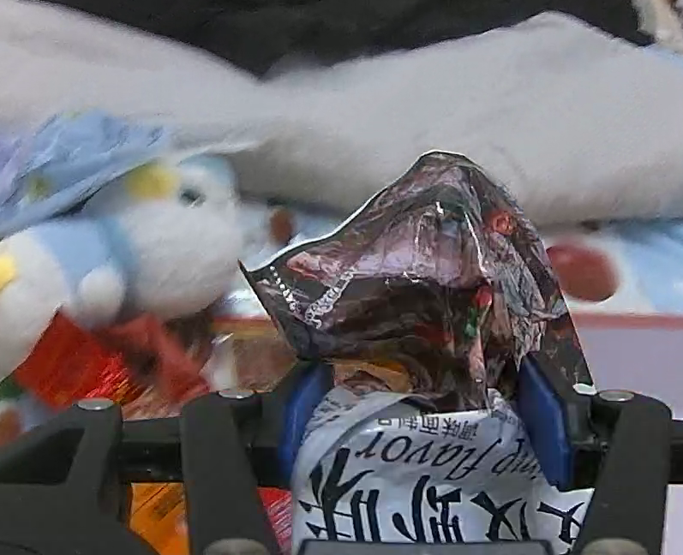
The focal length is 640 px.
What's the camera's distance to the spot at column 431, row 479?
0.125 m
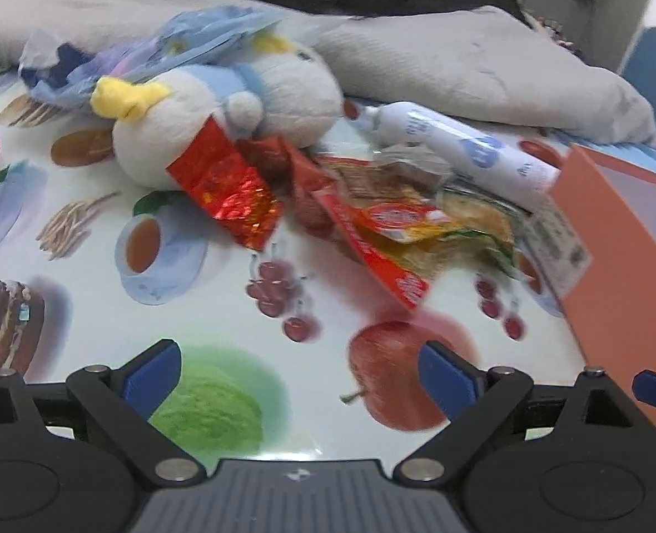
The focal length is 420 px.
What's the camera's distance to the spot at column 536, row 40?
0.721 m
